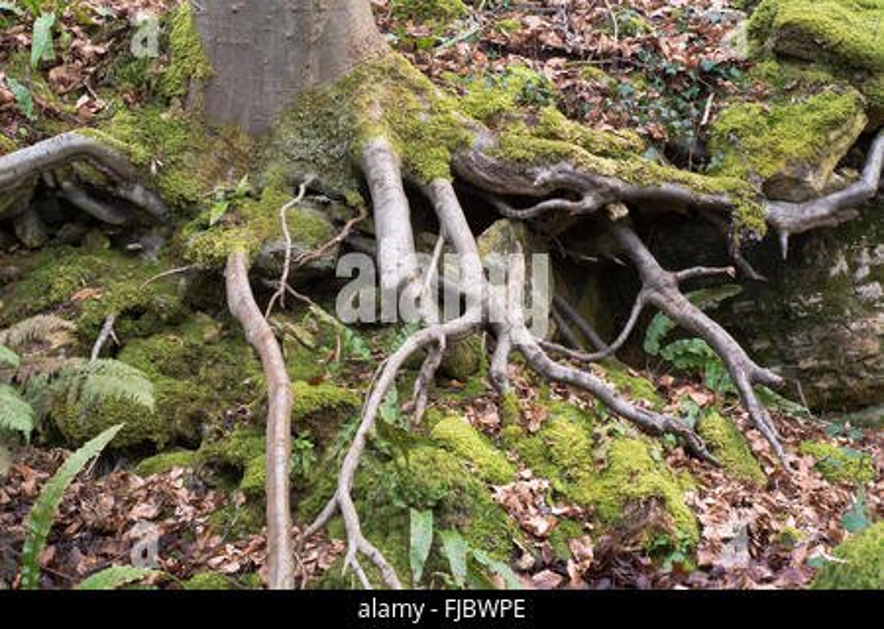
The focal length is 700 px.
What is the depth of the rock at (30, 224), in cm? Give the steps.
Edge pixels: (22, 210), (41, 247)
Real span ~ 32.1 cm
Span in the image = sqrt((41 - 22)**2 + (247 - 210)**2) = 42 px
Depth = focal length * real span / span in the image = 700 * 32.1 / 42 = 535.0 cm
